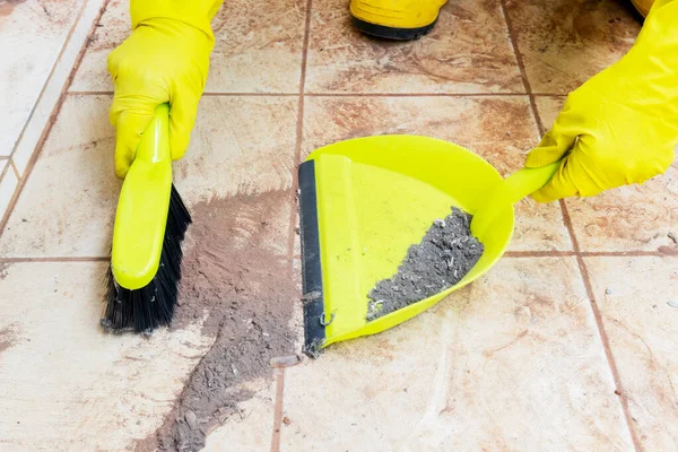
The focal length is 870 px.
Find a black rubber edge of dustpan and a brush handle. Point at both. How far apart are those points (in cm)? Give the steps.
Black rubber edge of dustpan: at (311, 262), depth ≈ 99.4 cm
Brush handle: at (142, 208), depth ≈ 93.1 cm
Gap in the image plane ≈ 18.9 cm
Depth gap = 99.4 − 93.1 = 6.3 cm
Total distance = √(gap in the image plane² + depth gap²) = √(18.9² + 6.3²) = 19.9 cm
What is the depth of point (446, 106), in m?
1.180
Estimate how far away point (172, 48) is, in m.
1.047
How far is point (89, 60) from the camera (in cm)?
123.8
